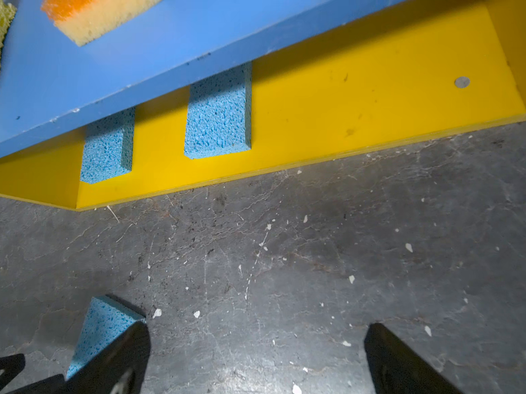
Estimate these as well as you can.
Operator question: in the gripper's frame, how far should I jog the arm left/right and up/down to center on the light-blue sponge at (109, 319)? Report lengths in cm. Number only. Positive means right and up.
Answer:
-17.0, -13.3
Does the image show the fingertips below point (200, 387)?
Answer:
no
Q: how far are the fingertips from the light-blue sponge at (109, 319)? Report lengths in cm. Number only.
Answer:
24.2
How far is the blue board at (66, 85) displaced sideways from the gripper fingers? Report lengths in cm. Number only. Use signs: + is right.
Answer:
-12.4
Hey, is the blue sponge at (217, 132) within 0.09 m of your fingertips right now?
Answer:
no
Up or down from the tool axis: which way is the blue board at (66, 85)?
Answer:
up
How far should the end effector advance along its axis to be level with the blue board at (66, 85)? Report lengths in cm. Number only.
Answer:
9.6
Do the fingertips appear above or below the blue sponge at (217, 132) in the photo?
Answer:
below
